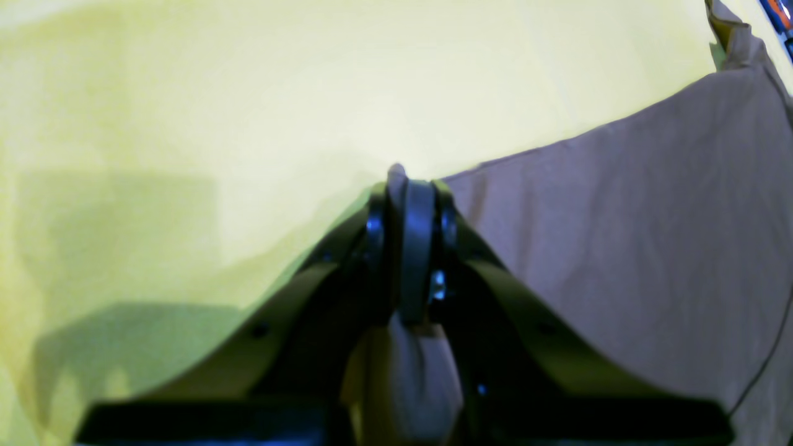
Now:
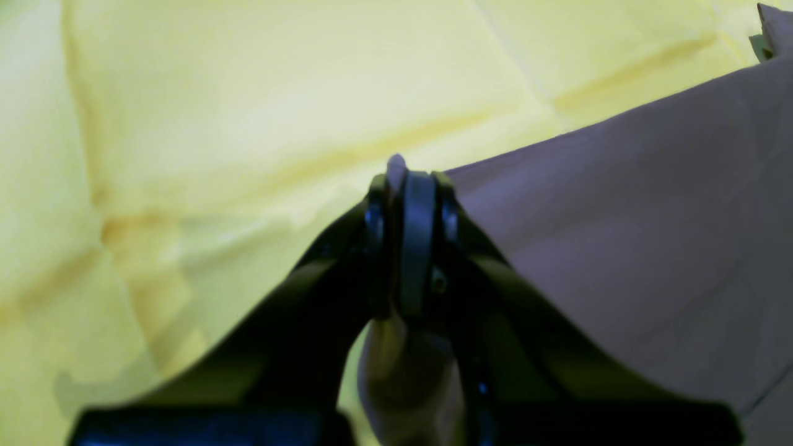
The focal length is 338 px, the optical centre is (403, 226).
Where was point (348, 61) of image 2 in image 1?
out of view
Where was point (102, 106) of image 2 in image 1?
out of view
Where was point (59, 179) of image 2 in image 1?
out of view
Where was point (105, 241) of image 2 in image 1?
out of view
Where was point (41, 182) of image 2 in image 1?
out of view
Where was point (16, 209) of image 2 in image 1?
out of view
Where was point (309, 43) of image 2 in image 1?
out of view
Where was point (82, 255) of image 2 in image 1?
out of view
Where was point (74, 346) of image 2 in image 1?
out of view
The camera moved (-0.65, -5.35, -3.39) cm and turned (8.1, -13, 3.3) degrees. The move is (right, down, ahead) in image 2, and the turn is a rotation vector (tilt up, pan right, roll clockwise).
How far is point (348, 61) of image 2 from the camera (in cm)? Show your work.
Same point in image 1: out of view, so can't triangulate
Estimated depth ~ 19.6 cm
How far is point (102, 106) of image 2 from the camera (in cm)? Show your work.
Same point in image 1: out of view, so can't triangulate
Estimated depth ~ 15.7 cm
